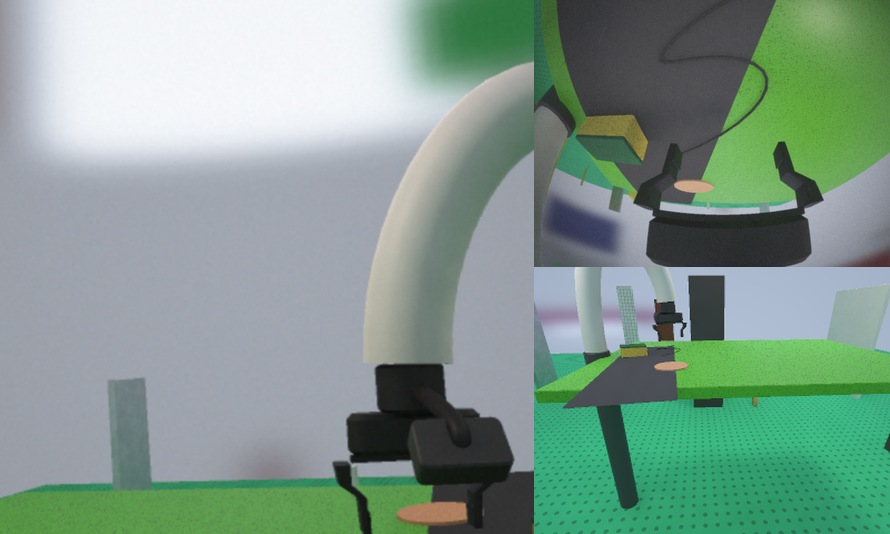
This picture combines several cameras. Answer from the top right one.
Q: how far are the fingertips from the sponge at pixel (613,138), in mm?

126 mm

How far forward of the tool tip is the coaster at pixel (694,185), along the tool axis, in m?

0.046 m

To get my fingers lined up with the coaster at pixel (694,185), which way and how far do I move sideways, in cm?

7.8 cm to the left

